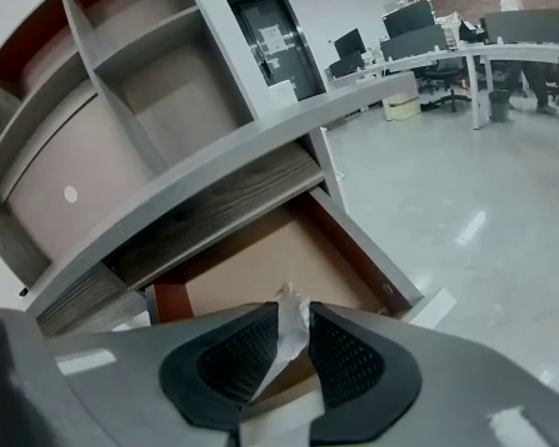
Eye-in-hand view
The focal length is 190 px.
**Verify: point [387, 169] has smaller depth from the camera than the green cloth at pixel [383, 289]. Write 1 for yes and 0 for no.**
I'd need a view that shows the green cloth, and this one doesn't.

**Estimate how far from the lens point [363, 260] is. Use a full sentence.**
Seen from the camera, point [363, 260] lies at a depth of 142 mm.

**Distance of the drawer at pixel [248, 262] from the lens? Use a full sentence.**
The distance from the camera to the drawer at pixel [248, 262] comes out to 210 mm.

